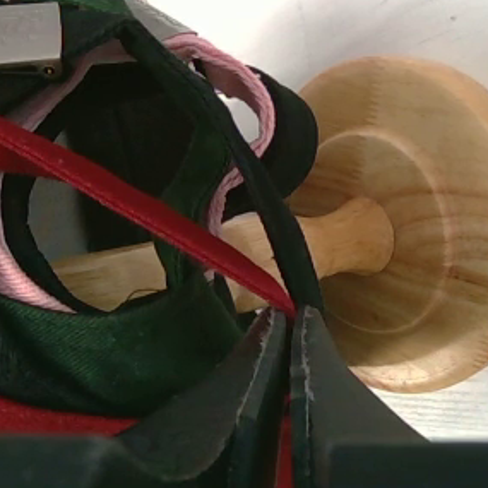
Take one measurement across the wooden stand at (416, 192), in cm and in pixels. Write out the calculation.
Real span ≈ 14.2 cm
Endpoints: (374, 59), (474, 372)
Span in the image = √((474 - 374)² + (372 - 59)²) = 329 px
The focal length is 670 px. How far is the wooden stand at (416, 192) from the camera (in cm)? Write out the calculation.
Depth = focal length × real span / span in the image = 670 × 14.2 / 329 = 28.9 cm
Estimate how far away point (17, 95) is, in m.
0.16
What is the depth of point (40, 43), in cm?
15.8
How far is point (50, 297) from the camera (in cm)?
15.7
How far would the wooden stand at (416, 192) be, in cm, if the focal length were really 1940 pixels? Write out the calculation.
Depth = focal length × real span / span in the image = 1940 × 14.2 / 329 = 83.7 cm
